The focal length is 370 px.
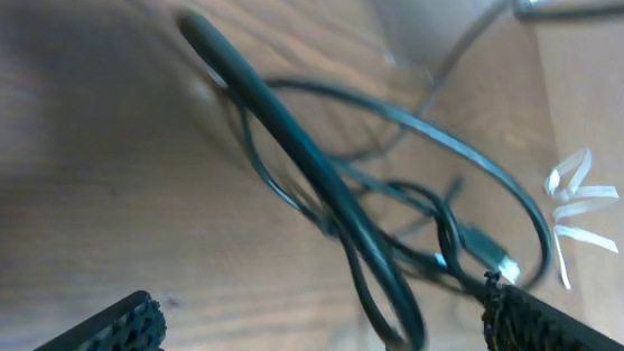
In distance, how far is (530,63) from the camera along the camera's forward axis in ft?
2.225

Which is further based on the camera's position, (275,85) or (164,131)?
(275,85)

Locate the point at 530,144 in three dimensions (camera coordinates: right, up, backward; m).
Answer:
(0.364, 0.052, -0.590)

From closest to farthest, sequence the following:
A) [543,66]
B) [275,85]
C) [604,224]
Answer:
[275,85] < [604,224] < [543,66]

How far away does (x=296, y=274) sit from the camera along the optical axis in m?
0.229

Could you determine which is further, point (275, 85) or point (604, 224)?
point (604, 224)

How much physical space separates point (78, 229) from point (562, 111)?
80.7 cm

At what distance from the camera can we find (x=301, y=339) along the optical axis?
0.731 ft

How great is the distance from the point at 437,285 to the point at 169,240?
9.87 inches

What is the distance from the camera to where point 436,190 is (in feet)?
1.187

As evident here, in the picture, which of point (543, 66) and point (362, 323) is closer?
point (362, 323)

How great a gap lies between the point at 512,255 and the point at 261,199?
388mm

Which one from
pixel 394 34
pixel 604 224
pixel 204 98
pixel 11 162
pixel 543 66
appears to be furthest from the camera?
pixel 543 66

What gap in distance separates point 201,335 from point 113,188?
0.275 feet

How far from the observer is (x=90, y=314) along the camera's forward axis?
15.5cm

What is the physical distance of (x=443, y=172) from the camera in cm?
37.7

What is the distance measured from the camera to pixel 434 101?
15.38 inches

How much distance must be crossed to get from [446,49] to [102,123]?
39.2 centimetres

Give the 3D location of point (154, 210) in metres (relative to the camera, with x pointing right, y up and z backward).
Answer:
(-0.077, -0.017, -0.180)

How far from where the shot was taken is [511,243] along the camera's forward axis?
0.466 m

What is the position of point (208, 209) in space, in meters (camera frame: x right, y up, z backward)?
(-0.056, -0.018, -0.199)

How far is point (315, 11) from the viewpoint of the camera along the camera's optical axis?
0.287 m

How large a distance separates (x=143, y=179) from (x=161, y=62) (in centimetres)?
6.5
